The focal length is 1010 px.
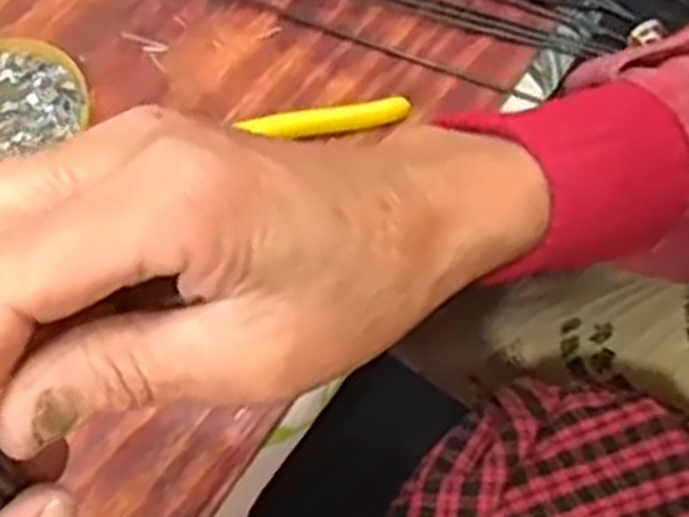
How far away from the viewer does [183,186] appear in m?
0.207

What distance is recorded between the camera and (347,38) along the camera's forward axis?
1.787 feet

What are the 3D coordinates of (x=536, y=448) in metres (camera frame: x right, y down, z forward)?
(0.110, 0.109, 0.591)

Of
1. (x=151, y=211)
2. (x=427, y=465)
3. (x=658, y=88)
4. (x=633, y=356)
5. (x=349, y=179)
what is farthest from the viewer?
(x=633, y=356)

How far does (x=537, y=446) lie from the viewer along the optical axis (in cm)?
59.2

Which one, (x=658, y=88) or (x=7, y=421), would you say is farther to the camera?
(x=658, y=88)

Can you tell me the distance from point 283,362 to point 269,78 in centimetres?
32.7

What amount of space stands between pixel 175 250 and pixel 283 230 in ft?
0.083

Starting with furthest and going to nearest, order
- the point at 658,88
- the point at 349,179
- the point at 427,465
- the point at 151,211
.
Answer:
1. the point at 427,465
2. the point at 658,88
3. the point at 349,179
4. the point at 151,211

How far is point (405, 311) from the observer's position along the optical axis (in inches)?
9.60

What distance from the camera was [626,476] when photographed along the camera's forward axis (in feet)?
1.922

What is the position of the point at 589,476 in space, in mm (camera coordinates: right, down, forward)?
(137, 122, 581)

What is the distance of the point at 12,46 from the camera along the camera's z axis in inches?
20.32

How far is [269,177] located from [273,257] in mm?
18

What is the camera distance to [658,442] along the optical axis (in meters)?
0.596

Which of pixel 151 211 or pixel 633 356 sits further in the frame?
pixel 633 356

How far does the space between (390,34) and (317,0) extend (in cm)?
4.5

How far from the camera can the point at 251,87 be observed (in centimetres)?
52.8

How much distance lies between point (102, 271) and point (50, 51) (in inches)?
13.89

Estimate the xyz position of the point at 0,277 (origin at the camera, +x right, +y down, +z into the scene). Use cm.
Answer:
(-6.9, 0.4, 19.9)

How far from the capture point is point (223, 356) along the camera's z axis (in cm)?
22.3

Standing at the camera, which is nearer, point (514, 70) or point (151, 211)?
point (151, 211)

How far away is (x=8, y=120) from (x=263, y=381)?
13.38 inches
